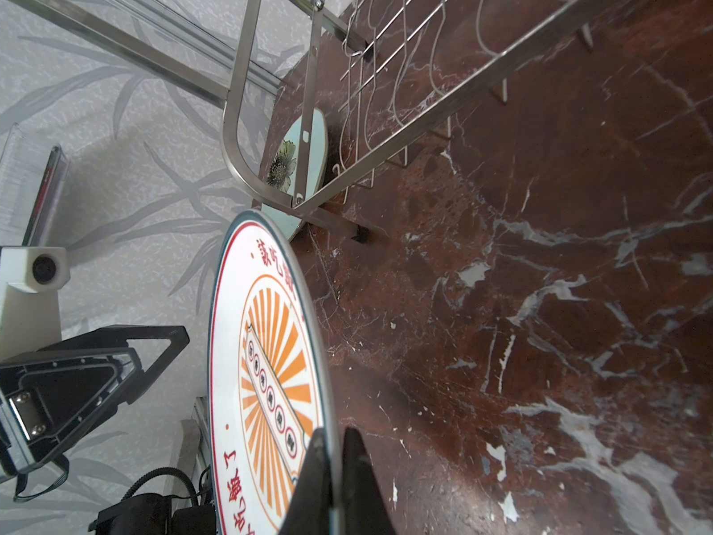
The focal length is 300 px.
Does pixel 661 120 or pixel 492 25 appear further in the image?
pixel 492 25

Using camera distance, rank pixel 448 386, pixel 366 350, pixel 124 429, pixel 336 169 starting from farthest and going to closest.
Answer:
pixel 124 429 > pixel 336 169 > pixel 366 350 > pixel 448 386

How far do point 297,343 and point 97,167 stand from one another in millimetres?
679

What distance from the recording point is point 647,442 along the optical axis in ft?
0.45

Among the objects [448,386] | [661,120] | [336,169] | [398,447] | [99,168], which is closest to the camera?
[661,120]

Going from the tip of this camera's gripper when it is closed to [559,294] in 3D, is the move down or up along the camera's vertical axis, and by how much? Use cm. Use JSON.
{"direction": "up", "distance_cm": 3.8}

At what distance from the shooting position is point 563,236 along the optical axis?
177 millimetres

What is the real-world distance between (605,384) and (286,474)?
0.494 ft

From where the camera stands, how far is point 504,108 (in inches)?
8.76

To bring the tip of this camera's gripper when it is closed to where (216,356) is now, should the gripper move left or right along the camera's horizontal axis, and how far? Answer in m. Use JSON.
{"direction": "left", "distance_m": 0.093}

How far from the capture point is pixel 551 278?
0.581ft

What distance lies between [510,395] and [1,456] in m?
0.31

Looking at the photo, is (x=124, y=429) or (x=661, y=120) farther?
(x=124, y=429)

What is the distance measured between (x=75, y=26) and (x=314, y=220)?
0.20 meters

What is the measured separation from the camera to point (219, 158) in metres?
0.68

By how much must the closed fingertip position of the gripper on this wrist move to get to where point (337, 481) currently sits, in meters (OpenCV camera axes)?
(0.004, -0.002, -0.020)

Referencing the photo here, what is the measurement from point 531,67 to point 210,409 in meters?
0.31

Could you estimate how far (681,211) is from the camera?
5.70 inches

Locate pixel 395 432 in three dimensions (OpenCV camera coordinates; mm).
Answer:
(28, 119, 234)

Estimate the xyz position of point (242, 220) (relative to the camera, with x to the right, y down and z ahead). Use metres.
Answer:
(-0.061, -0.023, 0.155)

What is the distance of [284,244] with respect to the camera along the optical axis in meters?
0.11

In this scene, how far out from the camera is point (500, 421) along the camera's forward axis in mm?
181

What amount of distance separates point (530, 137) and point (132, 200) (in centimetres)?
69.3

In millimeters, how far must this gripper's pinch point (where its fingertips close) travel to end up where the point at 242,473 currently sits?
118

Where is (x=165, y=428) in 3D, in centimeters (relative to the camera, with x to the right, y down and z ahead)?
(-43.7, 34.3, 64.6)

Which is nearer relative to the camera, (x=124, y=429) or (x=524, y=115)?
(x=524, y=115)

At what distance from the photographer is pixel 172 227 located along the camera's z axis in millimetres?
634
